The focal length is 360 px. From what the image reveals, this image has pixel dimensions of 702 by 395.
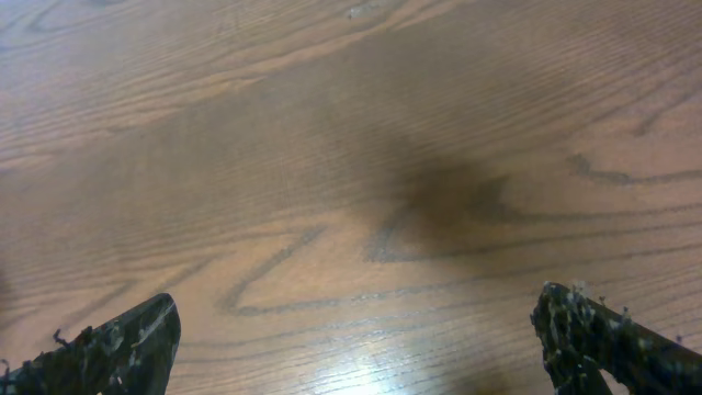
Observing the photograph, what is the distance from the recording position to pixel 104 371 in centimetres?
6.9

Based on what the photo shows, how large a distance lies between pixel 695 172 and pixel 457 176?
16.4cm

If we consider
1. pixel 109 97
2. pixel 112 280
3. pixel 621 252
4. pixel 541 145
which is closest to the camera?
pixel 621 252

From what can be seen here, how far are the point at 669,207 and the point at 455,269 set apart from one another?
155 mm

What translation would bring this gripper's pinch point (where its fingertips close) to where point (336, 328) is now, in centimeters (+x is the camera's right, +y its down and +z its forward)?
(-0.9, 7.1, 18.9)

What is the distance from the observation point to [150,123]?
15.96 inches

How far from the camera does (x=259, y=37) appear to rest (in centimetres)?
40.4

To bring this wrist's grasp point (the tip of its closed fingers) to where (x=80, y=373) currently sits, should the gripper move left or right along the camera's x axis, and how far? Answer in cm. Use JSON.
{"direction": "left", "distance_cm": 4.8}

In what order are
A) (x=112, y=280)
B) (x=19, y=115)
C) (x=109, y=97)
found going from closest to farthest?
(x=112, y=280)
(x=109, y=97)
(x=19, y=115)

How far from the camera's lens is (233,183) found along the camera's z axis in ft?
1.151

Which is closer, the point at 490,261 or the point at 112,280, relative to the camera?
the point at 490,261

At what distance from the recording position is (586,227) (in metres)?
0.260

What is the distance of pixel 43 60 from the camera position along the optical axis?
0.496 metres

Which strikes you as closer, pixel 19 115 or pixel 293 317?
pixel 293 317

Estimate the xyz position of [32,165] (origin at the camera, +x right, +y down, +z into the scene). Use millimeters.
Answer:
(-388, -38, 434)

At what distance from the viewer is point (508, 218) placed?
10.87 inches

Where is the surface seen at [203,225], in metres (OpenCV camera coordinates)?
(-0.140, 0.029, 0.345)

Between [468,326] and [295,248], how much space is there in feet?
0.502

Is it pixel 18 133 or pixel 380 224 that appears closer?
pixel 380 224

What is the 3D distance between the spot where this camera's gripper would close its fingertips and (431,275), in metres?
0.196

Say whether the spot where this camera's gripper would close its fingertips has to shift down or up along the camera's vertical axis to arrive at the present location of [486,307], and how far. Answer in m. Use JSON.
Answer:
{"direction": "down", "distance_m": 0.047}

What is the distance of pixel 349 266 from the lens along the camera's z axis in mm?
297

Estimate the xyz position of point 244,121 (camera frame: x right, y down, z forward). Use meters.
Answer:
(-0.108, -0.078, 0.372)

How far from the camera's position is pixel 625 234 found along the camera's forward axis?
25.3 centimetres

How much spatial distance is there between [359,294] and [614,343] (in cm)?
22.9

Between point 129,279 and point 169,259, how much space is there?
0.153 ft

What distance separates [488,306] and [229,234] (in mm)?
231
